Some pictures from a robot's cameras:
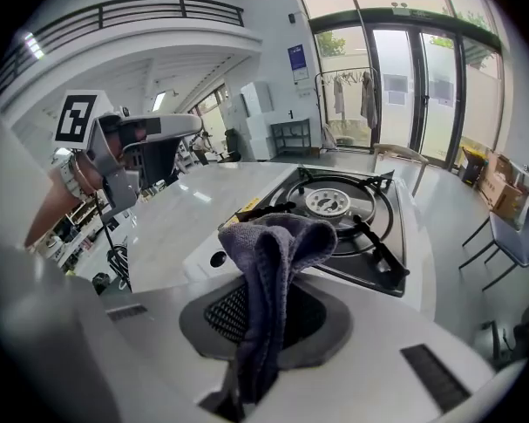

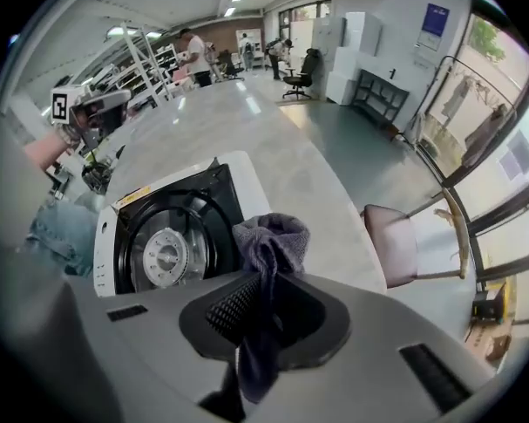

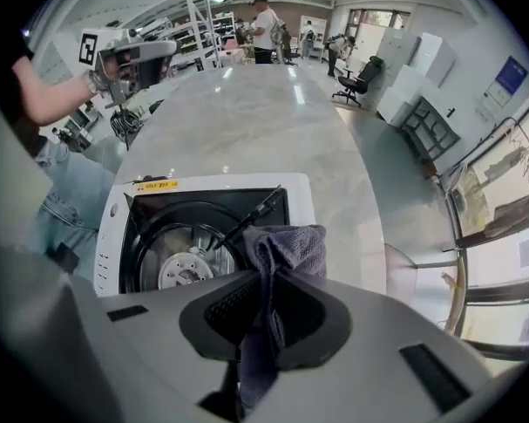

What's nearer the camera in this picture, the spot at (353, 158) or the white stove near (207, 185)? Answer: The white stove near (207, 185)
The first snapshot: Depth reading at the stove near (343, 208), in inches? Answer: 6 inches
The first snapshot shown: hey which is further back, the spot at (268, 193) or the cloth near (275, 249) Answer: The spot at (268, 193)
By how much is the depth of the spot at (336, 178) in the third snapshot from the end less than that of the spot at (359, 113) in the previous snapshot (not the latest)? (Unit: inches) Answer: 53 inches
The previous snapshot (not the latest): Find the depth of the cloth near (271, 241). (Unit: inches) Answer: 4 inches
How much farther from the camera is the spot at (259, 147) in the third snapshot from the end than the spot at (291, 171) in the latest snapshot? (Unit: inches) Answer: 97 inches
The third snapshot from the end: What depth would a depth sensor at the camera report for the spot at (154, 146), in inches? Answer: 6 inches
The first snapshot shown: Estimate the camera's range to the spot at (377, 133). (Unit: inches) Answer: 64 inches
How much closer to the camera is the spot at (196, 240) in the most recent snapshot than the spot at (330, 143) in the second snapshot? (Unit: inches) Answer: 46 inches
